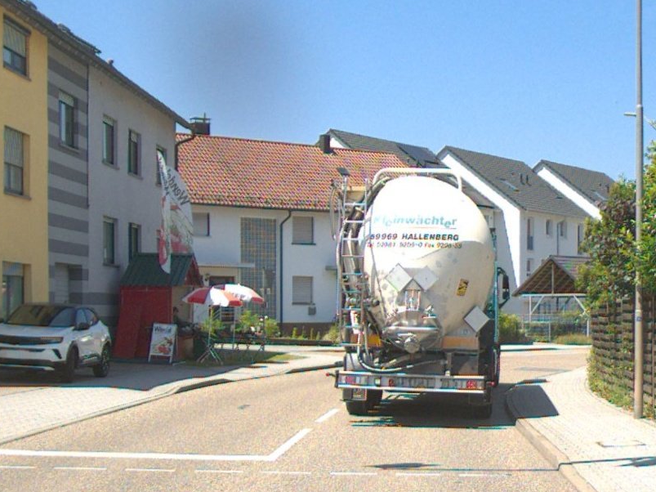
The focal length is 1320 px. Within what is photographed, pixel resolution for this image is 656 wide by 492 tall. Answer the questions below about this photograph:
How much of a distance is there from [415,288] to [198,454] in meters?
5.36

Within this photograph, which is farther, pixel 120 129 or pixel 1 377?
pixel 120 129

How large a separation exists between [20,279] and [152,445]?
15.8 meters

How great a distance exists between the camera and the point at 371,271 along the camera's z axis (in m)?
20.3

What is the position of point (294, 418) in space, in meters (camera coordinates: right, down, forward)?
(-0.55, 2.70, 21.67)

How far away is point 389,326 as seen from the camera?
20.1 metres

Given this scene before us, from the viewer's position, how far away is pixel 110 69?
4105 cm

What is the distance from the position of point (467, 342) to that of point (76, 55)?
17239 millimetres

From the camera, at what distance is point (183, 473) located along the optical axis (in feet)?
45.2

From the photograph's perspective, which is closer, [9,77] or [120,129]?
[9,77]

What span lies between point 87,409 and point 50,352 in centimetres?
514

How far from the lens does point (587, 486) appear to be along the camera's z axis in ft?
40.5

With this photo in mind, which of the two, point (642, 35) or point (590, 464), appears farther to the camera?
point (642, 35)

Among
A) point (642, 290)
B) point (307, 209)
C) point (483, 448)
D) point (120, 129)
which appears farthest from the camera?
point (307, 209)

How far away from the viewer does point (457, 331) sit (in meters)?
20.6

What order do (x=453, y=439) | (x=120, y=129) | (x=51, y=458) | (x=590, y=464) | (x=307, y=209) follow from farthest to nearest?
(x=307, y=209) → (x=120, y=129) → (x=453, y=439) → (x=51, y=458) → (x=590, y=464)

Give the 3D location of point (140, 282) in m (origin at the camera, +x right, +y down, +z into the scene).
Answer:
(-5.37, 1.02, 38.75)

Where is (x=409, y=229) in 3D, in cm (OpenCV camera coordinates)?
(124, -24, 2007)

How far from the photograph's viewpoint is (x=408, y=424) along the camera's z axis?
21.1 m

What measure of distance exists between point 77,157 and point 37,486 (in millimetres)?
24168

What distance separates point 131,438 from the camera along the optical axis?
1769cm

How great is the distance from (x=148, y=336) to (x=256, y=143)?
30.8 m

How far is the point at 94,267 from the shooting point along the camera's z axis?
37.4 m
